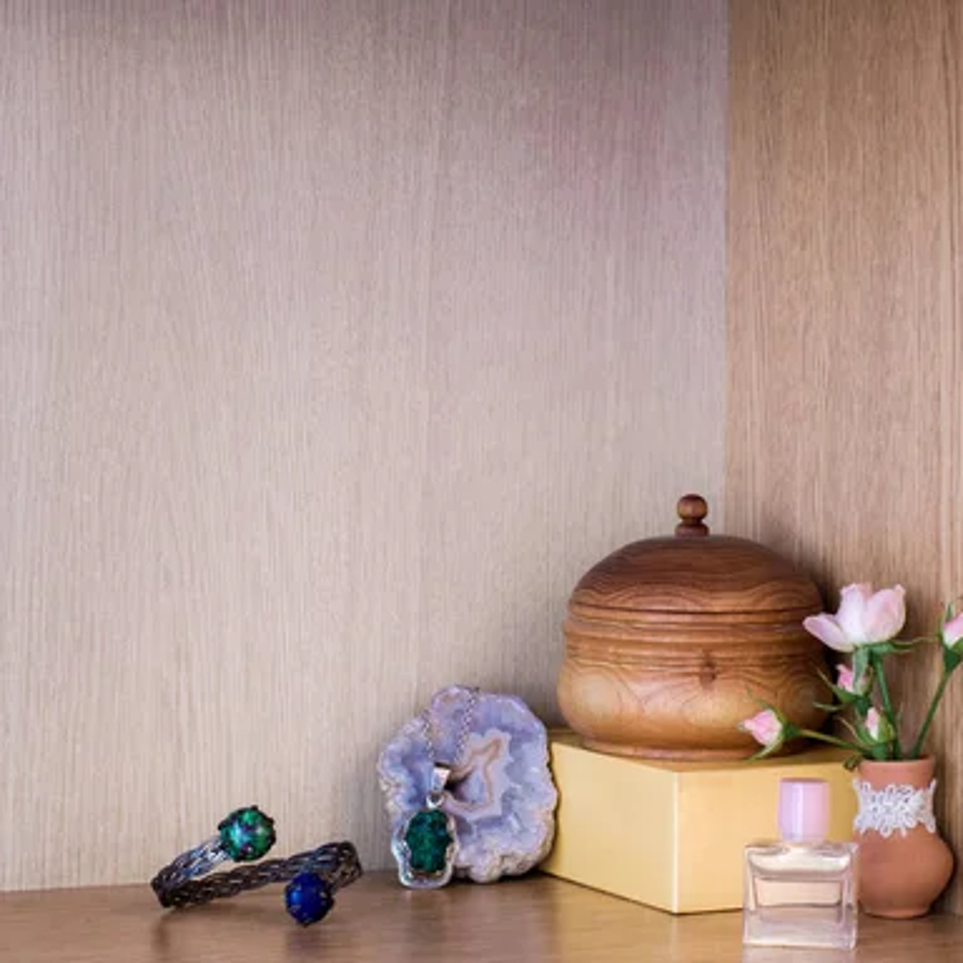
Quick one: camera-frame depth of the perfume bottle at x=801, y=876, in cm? 94.0 cm
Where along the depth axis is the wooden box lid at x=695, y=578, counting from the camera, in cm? 100.7 cm
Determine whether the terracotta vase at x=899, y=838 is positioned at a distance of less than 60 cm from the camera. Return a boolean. false
